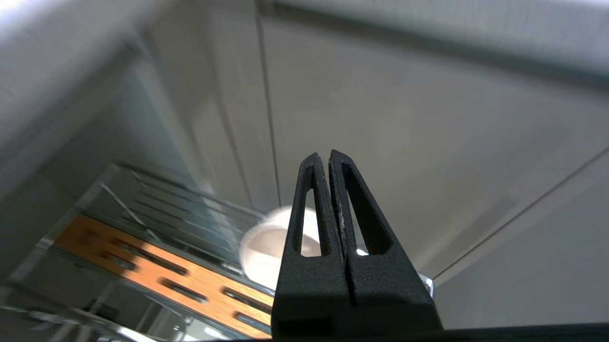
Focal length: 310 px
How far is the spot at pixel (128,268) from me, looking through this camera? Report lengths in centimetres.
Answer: 37.9 centimetres
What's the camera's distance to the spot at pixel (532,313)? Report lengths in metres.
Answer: 0.488 metres
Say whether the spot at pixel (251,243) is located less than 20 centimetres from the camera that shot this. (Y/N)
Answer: N
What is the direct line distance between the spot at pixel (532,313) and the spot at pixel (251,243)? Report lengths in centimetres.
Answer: 46.4 centimetres
